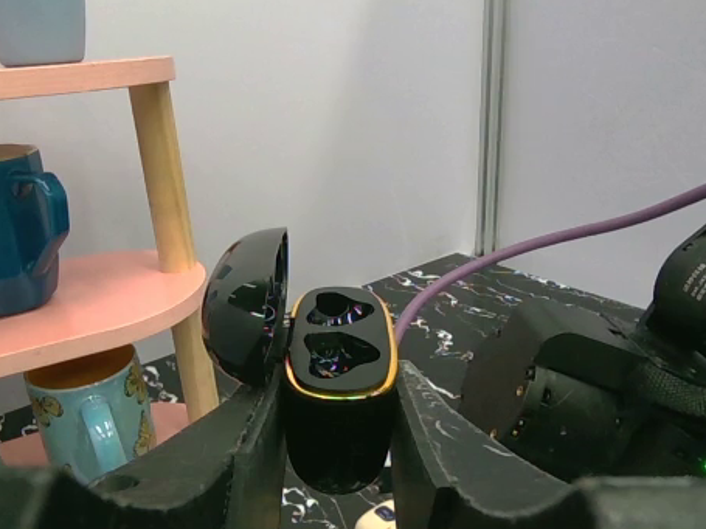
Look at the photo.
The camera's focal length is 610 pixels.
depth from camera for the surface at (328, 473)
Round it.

Roughly 12 cm.

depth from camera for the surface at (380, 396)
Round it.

Roughly 11 cm.

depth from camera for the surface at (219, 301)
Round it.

Roughly 11 cm.

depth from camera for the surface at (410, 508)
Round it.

Roughly 9 cm.

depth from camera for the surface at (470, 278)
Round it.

Roughly 97 cm.

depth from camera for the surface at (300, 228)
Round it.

Roughly 86 cm.

